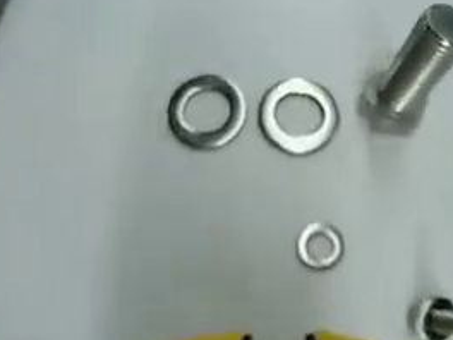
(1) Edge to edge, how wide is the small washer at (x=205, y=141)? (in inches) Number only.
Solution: 1.4
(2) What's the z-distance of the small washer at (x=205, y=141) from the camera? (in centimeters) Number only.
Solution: 15.4
